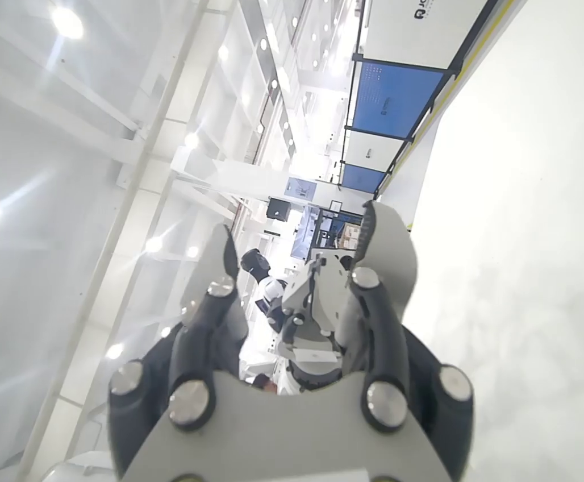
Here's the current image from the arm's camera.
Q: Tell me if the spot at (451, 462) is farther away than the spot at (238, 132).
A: no
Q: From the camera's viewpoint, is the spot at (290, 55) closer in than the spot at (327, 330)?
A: no
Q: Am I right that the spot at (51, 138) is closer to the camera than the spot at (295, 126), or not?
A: yes
